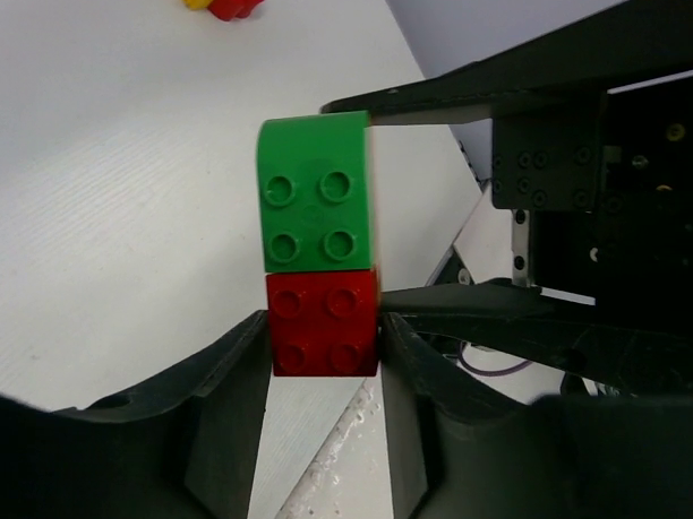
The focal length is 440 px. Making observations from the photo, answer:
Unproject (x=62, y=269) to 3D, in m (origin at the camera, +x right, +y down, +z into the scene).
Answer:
(-0.209, 0.007, 0.320)

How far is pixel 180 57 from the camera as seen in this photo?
399 millimetres

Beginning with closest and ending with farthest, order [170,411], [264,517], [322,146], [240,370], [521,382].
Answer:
[170,411]
[240,370]
[322,146]
[264,517]
[521,382]

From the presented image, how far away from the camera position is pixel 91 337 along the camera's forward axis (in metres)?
0.328

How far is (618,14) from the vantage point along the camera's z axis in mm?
115

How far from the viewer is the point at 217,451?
8.0 cm

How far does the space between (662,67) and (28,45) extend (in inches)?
15.35

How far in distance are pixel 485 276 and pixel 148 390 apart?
2.224 ft

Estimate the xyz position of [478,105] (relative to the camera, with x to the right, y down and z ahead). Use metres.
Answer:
(0.041, -0.048, 0.138)

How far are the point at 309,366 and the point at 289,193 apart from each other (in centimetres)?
5.1

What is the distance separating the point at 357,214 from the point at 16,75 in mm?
330

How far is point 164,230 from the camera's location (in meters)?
0.374

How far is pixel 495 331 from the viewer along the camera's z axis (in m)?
0.141

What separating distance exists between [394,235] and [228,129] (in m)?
0.249

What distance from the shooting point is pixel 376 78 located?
1.906 feet

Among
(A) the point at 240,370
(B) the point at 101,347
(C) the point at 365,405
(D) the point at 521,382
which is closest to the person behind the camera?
(A) the point at 240,370

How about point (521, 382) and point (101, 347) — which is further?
point (521, 382)

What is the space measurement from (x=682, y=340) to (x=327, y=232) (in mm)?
99

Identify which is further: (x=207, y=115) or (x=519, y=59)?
(x=207, y=115)

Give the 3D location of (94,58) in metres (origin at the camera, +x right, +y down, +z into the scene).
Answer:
(-0.201, -0.161, 0.350)

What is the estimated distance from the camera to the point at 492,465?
42 millimetres

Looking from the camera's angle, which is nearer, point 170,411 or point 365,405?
point 170,411

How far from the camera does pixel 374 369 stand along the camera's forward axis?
0.431 feet
